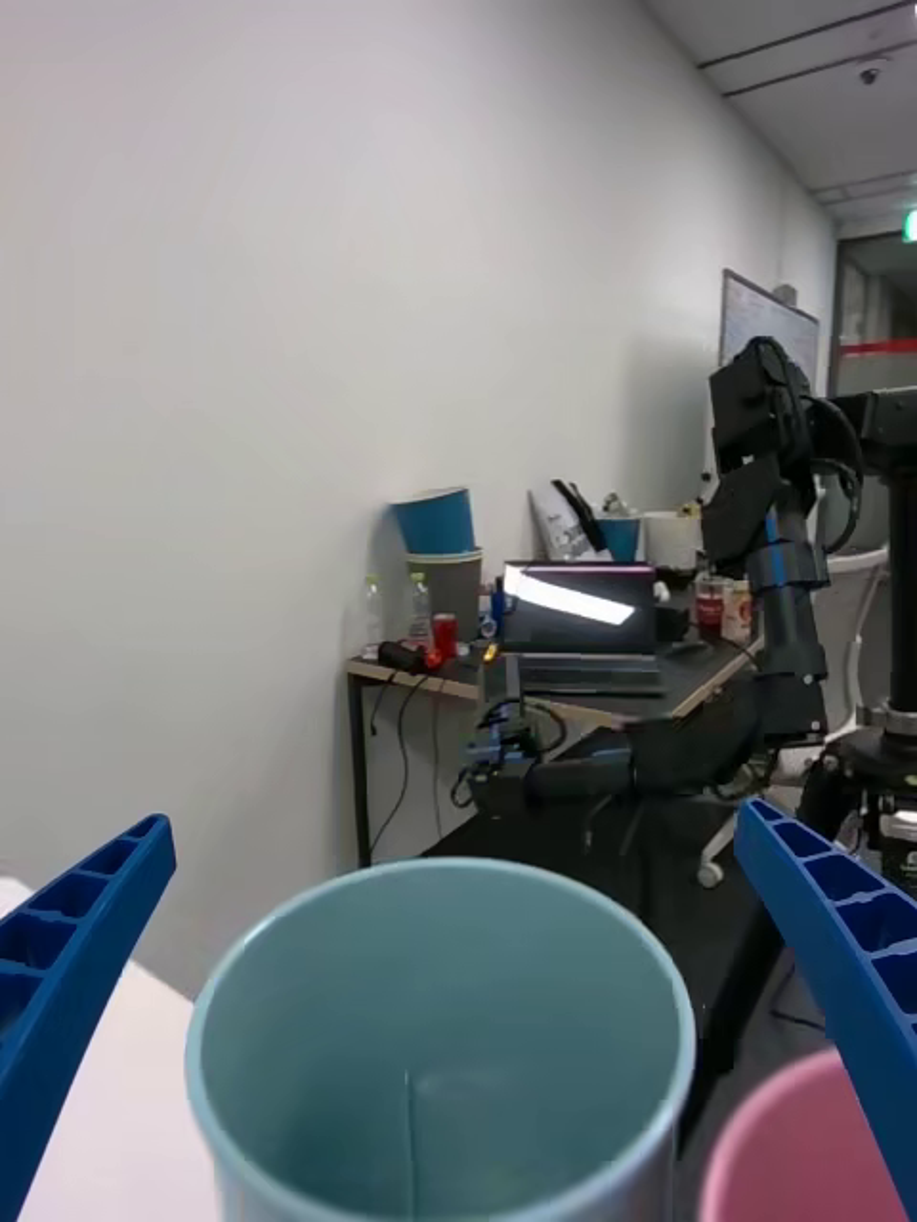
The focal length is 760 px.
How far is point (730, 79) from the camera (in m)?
3.399
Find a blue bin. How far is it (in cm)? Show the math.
Location: (440, 520)
Edges: (400, 527), (470, 519)
Span in pixels = √((470 - 400)² + (527 - 519)²) = 70 px
Physical span ≈ 17.6 cm
Depth = focal length × physical span / span in pixels = 760 × 17.6 / 70 = 191.1 cm
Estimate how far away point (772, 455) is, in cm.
46.9
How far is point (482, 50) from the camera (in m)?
2.037
